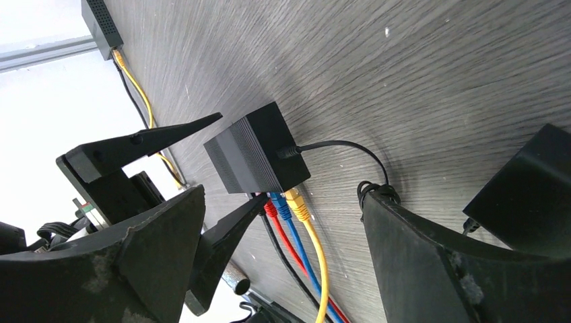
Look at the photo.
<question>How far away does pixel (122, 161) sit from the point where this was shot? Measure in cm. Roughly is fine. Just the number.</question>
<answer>19</answer>
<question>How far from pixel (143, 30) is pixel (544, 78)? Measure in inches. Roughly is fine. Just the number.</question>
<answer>18</answer>
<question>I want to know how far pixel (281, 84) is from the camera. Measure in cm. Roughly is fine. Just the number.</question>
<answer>21</answer>
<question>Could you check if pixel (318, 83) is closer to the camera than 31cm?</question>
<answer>Yes.</answer>
